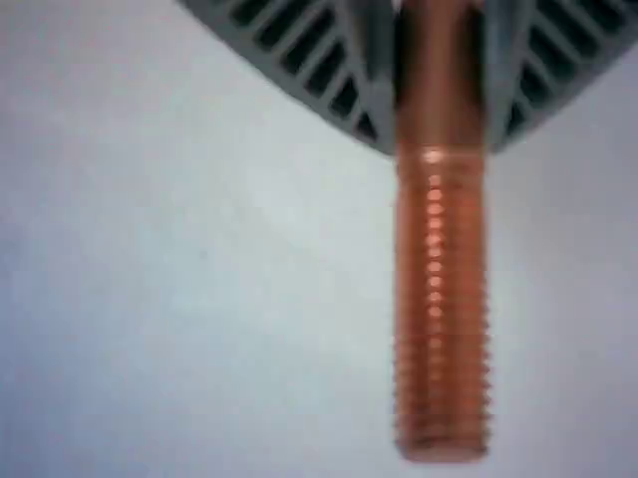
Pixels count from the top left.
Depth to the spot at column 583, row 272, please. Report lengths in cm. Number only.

16.3

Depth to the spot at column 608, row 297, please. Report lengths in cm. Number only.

16.5

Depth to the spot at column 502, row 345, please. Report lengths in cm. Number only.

18.2

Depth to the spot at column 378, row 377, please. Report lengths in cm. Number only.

19.8

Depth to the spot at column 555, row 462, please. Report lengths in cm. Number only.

20.0

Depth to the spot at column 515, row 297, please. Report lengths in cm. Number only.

17.2

